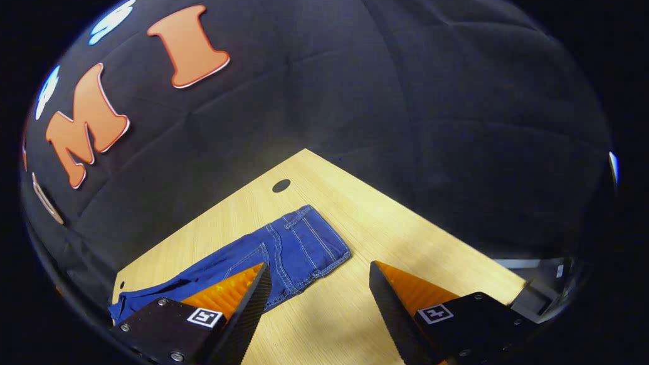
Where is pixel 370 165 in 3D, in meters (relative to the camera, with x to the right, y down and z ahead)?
(0.146, -0.059, 0.625)

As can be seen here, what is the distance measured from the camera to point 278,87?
0.48m

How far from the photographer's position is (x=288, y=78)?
47.7cm

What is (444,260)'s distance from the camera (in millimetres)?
202

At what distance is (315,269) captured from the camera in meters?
0.25

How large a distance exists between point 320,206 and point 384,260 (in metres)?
0.18

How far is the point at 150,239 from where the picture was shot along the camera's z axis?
473 mm

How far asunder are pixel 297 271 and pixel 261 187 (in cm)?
33.8

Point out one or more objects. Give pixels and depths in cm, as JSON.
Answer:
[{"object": "desk", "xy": [413, 233], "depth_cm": 25.6}, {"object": "jeans", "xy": [194, 274], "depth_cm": 30.1}]

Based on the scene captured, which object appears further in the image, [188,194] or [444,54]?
[188,194]

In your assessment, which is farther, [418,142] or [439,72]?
[418,142]

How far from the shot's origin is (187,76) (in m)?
0.33

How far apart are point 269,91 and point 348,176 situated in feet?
1.08

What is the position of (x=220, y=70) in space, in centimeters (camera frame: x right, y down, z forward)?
(-25.1, -31.3, 37.1)

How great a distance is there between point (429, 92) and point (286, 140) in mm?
432

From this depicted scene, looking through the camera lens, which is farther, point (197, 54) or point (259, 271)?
point (197, 54)

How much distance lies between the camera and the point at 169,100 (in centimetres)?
33.7

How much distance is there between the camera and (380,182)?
656 millimetres
